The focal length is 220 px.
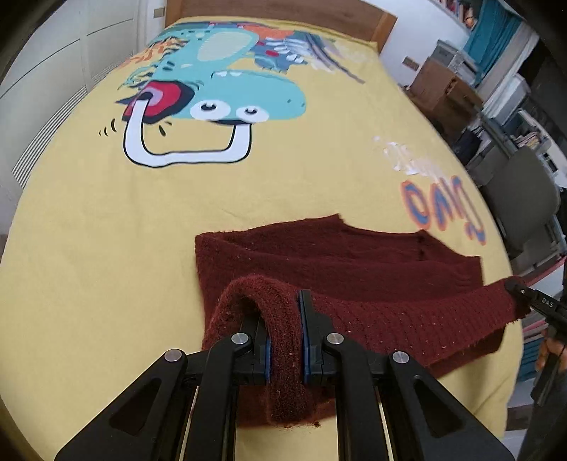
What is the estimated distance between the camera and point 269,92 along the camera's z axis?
45.9 cm

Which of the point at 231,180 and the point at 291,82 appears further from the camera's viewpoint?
the point at 291,82

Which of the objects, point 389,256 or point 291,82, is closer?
point 389,256

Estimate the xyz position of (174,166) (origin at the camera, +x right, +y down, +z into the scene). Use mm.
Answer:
(-170, -111, 289)

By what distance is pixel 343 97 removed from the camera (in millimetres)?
553

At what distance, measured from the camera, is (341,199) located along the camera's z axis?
0.326 m

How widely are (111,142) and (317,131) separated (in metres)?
0.418

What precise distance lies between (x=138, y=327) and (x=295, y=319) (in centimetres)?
20.4

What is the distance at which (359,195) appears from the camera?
13.39 inches

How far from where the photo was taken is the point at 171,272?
0.223m

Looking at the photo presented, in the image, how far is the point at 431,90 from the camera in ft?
3.818

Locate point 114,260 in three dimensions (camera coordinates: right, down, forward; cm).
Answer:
(-21.2, 2.6, 20.9)

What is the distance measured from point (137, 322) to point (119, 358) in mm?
51

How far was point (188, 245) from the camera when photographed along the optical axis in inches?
9.54

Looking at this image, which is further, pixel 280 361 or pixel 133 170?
pixel 133 170

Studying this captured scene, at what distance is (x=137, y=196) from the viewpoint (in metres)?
0.254

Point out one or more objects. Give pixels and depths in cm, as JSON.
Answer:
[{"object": "yellow bedspread", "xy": [106, 220], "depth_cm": 22.8}, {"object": "maroon knit garment", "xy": [340, 255], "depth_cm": 26.2}]

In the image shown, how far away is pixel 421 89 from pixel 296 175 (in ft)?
6.128
